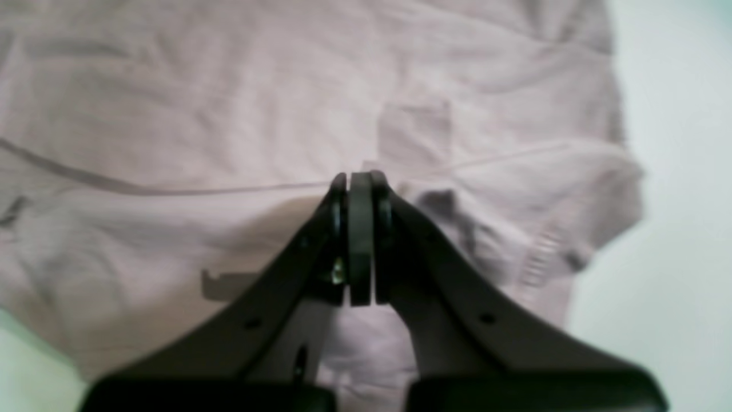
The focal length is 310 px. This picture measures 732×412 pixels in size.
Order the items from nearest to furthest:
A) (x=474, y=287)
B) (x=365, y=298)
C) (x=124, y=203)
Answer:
(x=474, y=287), (x=365, y=298), (x=124, y=203)

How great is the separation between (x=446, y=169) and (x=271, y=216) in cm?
10.0

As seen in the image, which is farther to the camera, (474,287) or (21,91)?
(21,91)

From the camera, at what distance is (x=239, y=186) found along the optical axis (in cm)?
16.5

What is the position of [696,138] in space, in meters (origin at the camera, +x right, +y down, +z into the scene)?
(0.212, -0.044, 0.198)

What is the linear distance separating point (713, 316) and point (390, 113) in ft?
0.784

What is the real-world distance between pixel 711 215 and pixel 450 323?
245 millimetres

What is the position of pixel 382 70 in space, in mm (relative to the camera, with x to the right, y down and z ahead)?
(9, -77, 178)

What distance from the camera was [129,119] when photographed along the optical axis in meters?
0.162

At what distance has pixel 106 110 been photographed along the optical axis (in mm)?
161

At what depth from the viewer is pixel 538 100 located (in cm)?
18.8

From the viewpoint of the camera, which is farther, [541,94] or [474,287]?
[541,94]

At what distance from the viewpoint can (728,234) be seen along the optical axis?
19.7 centimetres

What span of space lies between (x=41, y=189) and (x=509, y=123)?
0.253m

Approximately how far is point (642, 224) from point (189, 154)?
0.266m

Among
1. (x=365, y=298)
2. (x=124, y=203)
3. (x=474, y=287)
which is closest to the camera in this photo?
(x=474, y=287)

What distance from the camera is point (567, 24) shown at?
193 millimetres

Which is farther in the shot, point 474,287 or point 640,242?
point 640,242

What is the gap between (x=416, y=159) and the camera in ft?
0.583

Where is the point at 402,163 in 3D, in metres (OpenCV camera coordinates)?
(0.020, -0.024, 0.177)

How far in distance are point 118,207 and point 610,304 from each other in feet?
0.909

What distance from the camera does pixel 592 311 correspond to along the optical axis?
0.184m

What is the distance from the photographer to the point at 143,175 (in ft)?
0.528
